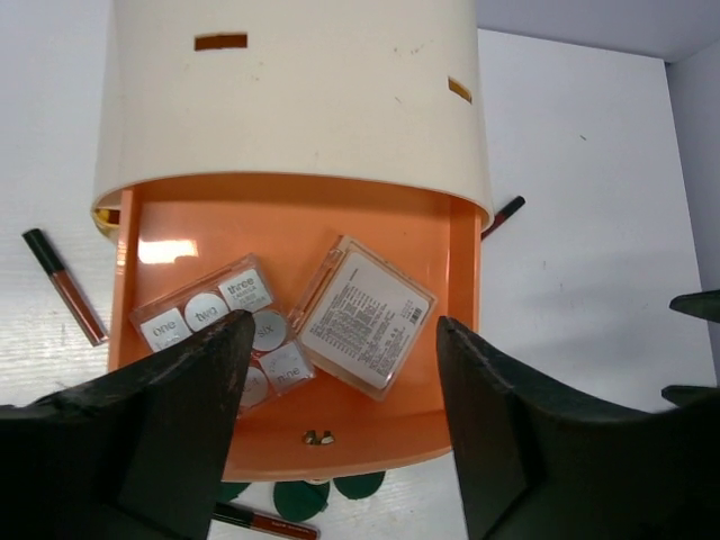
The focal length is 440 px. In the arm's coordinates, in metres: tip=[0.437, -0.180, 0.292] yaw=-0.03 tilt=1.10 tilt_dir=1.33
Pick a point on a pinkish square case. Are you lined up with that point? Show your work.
Pinkish square case: pixel (362, 316)
Where the gripper would land if it went straight down: (289, 332)
Error right in the picture ≈ 0.043 m
Error up in the picture ≈ 0.010 m
Picture right, in the arm's axes = (cos(yaw), sin(yaw)) = (cos(-0.03), sin(-0.03)) = (1.000, -0.030)
Picture up, in the arm's axes = (-sin(yaw), cos(yaw)) = (0.030, 1.000)
Move = error right * picture right + error up * picture up = 0.043 * (1.000, -0.030) + 0.010 * (0.030, 1.000) = (0.043, 0.009) m
Goal = tip + move = (0.437, -0.180) + (0.043, 0.009) = (0.480, -0.171) m
Distance to move = sqrt(0.043^2 + 0.009^2) = 0.044 m
Lined up (within 0.02 m)? 0.044 >= 0.02, so no
